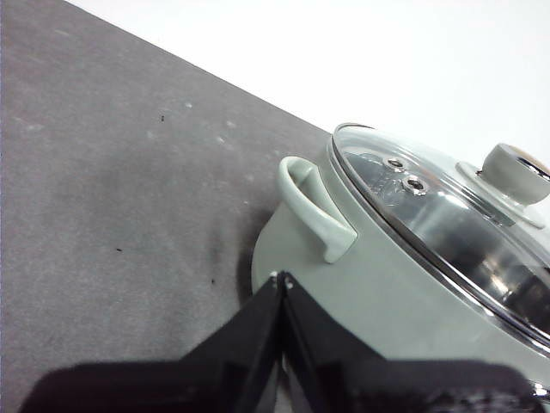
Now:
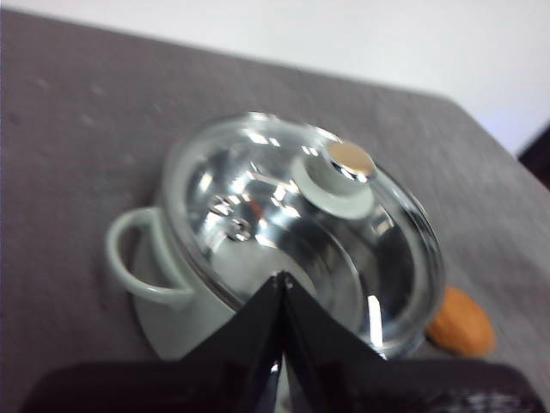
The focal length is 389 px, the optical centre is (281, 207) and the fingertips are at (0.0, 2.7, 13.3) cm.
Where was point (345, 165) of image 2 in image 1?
[530, 162]
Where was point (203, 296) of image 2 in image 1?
[371, 238]
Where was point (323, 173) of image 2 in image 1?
[502, 168]
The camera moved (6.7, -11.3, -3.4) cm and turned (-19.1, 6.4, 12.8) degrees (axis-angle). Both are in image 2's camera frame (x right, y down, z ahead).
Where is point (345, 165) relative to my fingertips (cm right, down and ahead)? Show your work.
Match in image 1: (530, 162)
Lens distortion: small
Without the rotation = (530, 162) rotated by (19.1, -6.4, -12.8) degrees = (467, -27)
Shift in y = -27 - 165 = -192 px
Pixels from centre = -27 - 207 = -234 px
Depth = (focal length * move down - pixels from centre * move ahead) / shift = (389 * (-11.3) - (-234) * (-3.4)) / (-192) = (-4395.7 - 795.6) / (-192) = -5191.3 / (-192) = 27.0 cm
Right of the camera = (x - centre x) * depth / focal length = (345 - 281) * 27.0 / 389 = 4.4 cm
Down from the camera = (y - centre y) * depth / focal length = (165 - 207) * 27.0 / 389 = -2.9 cm
From the fingertips = (right, down, depth) - fingertips = (4.4, -2.9, 27.0) - (0.0, 2.7, 13.3) = (4.4, -5.6, 13.7) cm
Would closing now pinch that exact spot? no
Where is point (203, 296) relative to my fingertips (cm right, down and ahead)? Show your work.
Match in image 1: (371, 238)
Lens distortion: small
Without the rotation = (371, 238) rotated by (19.1, -6.4, -12.8) degrees = (319, 91)
Shift in y = 91 - 296 = -205 px
Pixels from centre = 91 - 207 = -116 px
Depth = (focal length * move down - pixels from centre * move ahead) / shift = (389 * (-11.3) - (-116) * (-3.4)) / (-205) = (-4395.7 - 394.4) / (-205) = -4790.1 / (-205) = 23.4 cm
Right of the camera = (x - centre x) * depth / focal length = (203 - 281) * 23.4 / 389 = -4.7 cm
Down from the camera = (y - centre y) * depth / focal length = (296 - 207) * 23.4 / 389 = 5.4 cm
From the fingertips = (right, down, depth) - fingertips = (-4.7, 5.4, 23.4) - (0.0, 2.7, 13.3) = (-4.7, 2.7, 10.1) cm
Would closing now pinch that exact spot? no
